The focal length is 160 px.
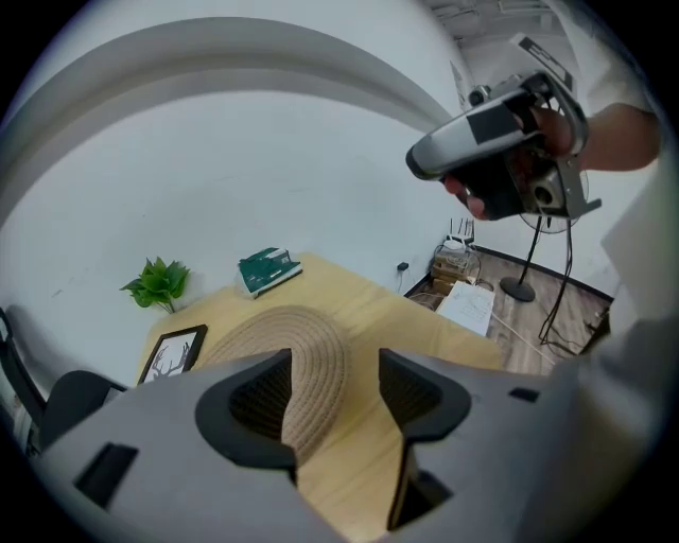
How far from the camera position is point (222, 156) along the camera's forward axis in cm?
33.4

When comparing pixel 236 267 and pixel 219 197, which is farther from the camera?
pixel 236 267

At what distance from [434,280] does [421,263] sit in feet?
0.754

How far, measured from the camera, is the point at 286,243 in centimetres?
55.1

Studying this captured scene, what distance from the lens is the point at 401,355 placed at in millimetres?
78

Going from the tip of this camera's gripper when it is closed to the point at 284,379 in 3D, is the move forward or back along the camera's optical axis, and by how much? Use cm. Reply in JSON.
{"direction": "back", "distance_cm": 2.4}

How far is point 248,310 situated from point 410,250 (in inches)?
43.05

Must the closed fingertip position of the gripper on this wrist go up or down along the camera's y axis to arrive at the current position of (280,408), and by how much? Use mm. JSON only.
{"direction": "down", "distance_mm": 33}

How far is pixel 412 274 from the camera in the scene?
1.265 meters

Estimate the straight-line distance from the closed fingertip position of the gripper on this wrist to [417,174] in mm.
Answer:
132

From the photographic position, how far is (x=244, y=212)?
431 mm

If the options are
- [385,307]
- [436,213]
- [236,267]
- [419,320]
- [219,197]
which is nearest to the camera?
[419,320]

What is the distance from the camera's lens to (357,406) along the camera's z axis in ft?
0.543

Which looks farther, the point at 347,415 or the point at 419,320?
the point at 419,320

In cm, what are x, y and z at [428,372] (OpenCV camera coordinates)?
(3.6, 4.2, 5.5)

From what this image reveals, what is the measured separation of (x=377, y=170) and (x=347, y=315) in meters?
0.724

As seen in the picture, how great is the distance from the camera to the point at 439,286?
1.338 metres

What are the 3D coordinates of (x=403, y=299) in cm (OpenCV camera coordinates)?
(13.3, 5.9, 32.1)

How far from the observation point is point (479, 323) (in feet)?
2.357

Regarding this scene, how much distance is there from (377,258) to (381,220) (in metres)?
0.216

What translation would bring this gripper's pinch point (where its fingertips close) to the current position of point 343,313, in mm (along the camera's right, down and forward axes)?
(-2, 30, 202)

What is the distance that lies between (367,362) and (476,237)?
250.8 centimetres

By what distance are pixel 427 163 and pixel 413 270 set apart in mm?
1302

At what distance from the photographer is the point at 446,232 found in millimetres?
1564

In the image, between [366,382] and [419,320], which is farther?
[419,320]

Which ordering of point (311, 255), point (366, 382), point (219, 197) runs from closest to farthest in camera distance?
point (366, 382), point (219, 197), point (311, 255)

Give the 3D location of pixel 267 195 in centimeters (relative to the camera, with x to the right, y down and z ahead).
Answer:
(-23.0, -24.3, 45.8)
